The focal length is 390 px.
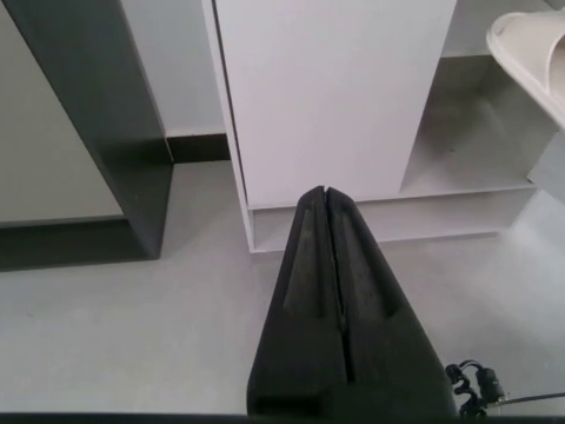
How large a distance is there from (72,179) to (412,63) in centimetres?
47.6

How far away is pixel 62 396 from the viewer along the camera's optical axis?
58.5cm

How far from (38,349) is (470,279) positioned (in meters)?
0.752

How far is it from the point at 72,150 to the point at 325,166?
0.342m

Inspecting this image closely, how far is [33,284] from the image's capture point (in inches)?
27.62

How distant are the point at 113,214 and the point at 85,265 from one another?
174mm

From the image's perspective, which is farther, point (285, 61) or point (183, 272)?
point (183, 272)

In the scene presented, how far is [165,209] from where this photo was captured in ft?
2.593

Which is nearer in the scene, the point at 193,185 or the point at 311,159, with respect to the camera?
the point at 311,159

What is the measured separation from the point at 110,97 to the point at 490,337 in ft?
2.350

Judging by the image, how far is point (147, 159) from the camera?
0.715 meters

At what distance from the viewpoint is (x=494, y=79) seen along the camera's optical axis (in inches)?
28.16

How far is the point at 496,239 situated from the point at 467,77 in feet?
1.063

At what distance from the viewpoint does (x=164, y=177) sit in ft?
2.663

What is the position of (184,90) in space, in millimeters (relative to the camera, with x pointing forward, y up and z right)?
(765, 240, -193)

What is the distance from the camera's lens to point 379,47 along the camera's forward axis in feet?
1.390

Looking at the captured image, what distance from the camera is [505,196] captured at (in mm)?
694

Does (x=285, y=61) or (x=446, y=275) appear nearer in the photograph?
(x=285, y=61)

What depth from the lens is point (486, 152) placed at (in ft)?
2.199

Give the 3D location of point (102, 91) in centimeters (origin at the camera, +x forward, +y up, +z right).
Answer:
(55.0, 17.1, -25.3)

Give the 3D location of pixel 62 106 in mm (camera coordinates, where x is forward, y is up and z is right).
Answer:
(457, 124, -257)
